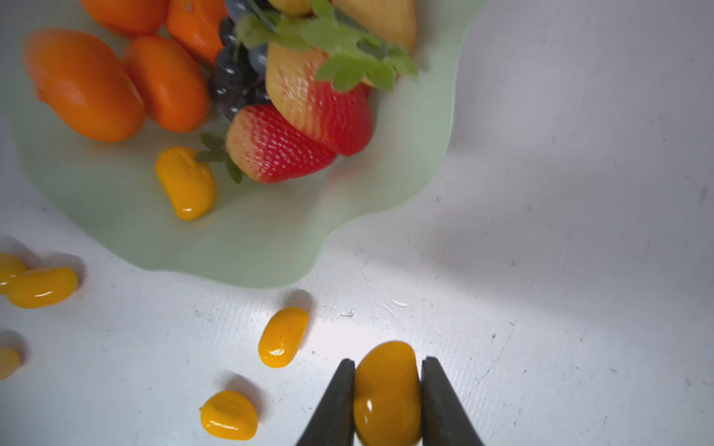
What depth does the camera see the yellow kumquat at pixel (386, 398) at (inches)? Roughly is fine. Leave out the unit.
3
